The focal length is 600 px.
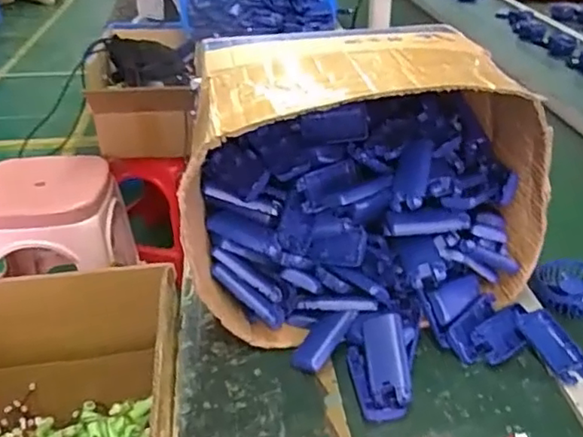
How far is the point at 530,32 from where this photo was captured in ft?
5.903

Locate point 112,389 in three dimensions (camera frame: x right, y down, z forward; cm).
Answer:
(-23.7, 23.0, 85.5)

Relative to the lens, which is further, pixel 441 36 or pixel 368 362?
pixel 441 36

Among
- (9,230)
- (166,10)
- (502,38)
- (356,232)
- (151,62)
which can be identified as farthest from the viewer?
(166,10)

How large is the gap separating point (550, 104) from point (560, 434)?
2.341 ft

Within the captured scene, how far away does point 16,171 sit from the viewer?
1604 millimetres

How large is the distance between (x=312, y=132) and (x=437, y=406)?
344 millimetres

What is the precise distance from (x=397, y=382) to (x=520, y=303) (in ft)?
0.685

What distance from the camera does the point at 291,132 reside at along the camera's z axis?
0.749m

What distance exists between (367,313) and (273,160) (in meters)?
0.211

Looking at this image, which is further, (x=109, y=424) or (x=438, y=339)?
(x=109, y=424)

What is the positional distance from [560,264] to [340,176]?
315mm

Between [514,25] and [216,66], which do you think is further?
[514,25]

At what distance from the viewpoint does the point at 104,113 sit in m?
1.615

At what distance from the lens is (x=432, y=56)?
0.654 metres

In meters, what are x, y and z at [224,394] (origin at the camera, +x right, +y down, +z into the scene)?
(-0.068, 0.184, 0.652)

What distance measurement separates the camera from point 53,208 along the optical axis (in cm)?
144.9

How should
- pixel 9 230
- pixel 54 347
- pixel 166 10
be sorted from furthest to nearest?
pixel 166 10 > pixel 9 230 > pixel 54 347

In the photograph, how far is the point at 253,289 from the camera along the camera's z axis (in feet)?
2.238

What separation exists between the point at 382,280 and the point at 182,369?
9.58 inches

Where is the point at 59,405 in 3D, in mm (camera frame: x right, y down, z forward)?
(-302, 245, 847)

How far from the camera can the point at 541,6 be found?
2082mm

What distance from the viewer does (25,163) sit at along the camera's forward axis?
1.626 metres
